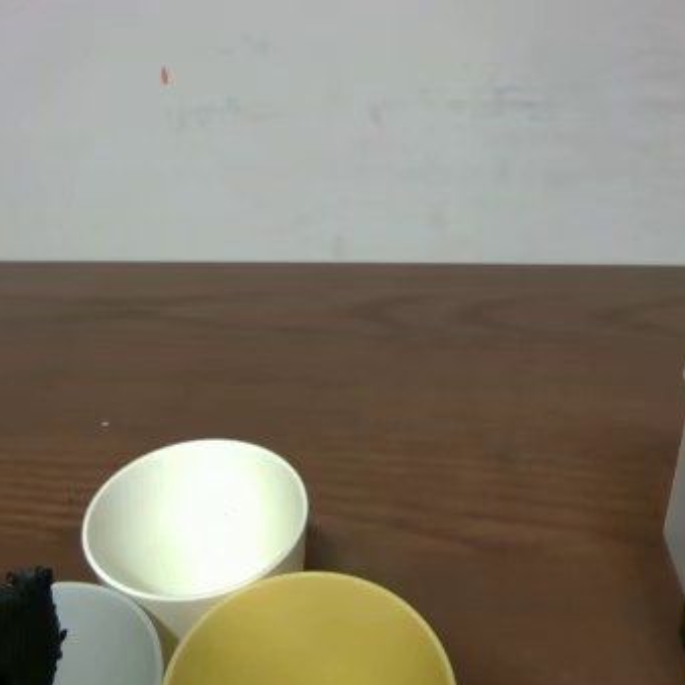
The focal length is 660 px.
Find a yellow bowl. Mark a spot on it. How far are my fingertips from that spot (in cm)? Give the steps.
Where the fingertips would meet: pixel (352, 595), depth ≈ 9.5 cm
Yellow bowl: pixel (310, 653), depth ≈ 20.5 cm
Forward = object depth - fingertip depth = 20.5 - 9.5 = 11.0 cm
Right of the fingertips ≈ -1.4 cm
Down from the fingertips ≈ 5.7 cm
Total distance = sqrt(forward^2 + right^2 + down^2) = sqrt(11.0^2 + (-1.4)^2 + 5.7^2) = 12.5 cm
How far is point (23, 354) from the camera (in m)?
0.489
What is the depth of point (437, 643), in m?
0.180
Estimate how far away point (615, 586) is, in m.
0.298
